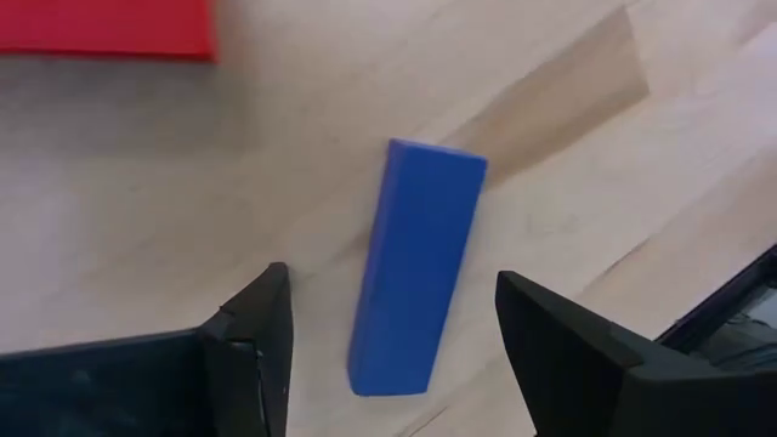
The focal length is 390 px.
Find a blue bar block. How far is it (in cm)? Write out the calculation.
Location: (432, 176)
Endpoints: (366, 264), (455, 282)
Size in pixels = √((455 − 366)² + (282 − 264)²) = 91 px
Physical size ≈ 2.7 cm
Distance = focal length × physical size / size in pixels = 390 × 2.7 / 91 = 11.6 cm
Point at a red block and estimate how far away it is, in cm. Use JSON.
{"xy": [147, 28], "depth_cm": 8.6}
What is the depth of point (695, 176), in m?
0.15
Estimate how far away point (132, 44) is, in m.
0.09
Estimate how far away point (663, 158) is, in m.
0.15
